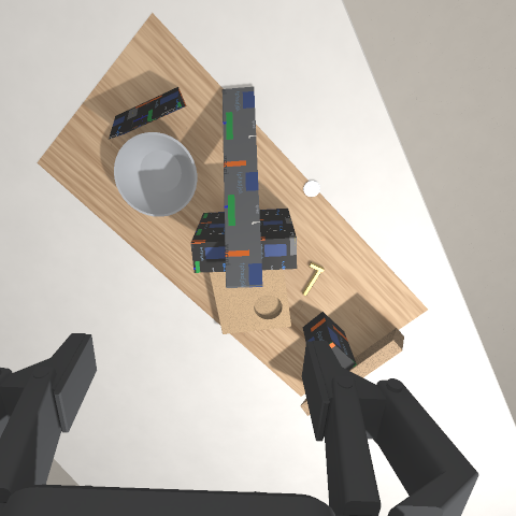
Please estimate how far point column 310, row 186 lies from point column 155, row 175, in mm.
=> 214 mm
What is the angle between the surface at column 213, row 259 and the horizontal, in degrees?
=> 0 degrees
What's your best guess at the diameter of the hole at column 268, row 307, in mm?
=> 42 mm
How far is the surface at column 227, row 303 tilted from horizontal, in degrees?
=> 0 degrees
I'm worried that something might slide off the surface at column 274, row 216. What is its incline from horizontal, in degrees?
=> 90 degrees
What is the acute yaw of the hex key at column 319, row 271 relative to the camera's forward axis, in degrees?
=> 28 degrees
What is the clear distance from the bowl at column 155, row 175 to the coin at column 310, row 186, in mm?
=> 147 mm
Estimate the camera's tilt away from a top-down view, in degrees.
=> 23 degrees
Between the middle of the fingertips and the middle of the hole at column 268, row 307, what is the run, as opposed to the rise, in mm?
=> 213 mm
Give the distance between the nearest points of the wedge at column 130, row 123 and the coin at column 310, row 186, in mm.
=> 189 mm
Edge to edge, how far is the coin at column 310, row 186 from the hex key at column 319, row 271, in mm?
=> 97 mm
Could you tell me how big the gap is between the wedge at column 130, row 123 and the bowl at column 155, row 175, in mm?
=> 8 mm
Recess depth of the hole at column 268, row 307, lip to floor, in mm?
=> 12 mm
